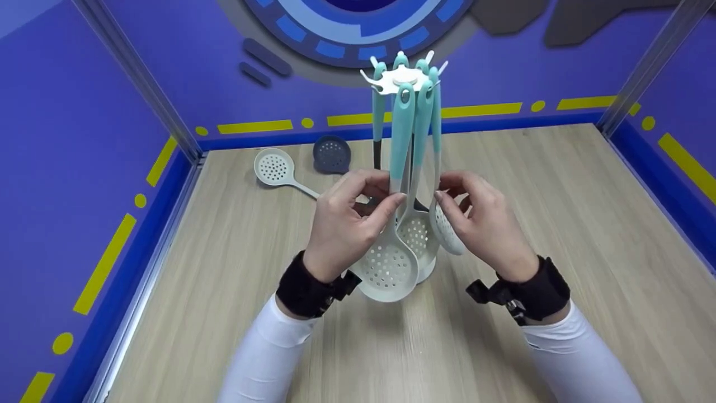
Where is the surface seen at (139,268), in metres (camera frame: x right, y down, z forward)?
(-0.517, 0.176, 0.713)

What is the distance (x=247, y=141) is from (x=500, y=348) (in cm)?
80.9

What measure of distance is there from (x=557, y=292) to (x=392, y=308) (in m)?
0.287

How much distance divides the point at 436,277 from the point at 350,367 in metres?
0.233

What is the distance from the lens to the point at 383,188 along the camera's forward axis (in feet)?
1.218

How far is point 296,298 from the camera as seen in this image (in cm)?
34.5

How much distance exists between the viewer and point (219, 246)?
2.248ft

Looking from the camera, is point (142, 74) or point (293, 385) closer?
point (293, 385)

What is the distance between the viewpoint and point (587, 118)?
83.0 cm

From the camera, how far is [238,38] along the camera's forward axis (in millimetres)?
664

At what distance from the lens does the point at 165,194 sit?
79.9 cm

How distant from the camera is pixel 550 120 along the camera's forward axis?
0.839 metres

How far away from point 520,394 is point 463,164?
0.500 m

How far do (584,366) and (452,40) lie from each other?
64.8 cm

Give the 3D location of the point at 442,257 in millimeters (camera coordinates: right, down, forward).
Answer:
(185, 129, 619)

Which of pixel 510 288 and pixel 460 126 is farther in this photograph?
pixel 460 126

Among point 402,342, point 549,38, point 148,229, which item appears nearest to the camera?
point 402,342

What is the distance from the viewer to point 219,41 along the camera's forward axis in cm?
67.4

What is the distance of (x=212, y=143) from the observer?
89.9 centimetres

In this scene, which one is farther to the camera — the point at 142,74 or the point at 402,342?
the point at 142,74

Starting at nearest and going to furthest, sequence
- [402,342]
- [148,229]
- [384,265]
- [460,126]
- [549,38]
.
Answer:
[384,265] < [402,342] < [549,38] < [148,229] < [460,126]

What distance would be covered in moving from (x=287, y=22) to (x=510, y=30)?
48.8cm

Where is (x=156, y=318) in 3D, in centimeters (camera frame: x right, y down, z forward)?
(-39.7, 24.7, 59.6)
